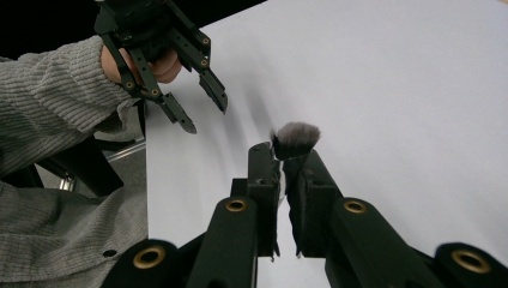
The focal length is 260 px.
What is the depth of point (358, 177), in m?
0.243
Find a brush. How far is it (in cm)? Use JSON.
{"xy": [295, 139], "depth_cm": 8.9}
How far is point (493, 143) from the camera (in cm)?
22.6
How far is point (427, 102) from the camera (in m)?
0.270
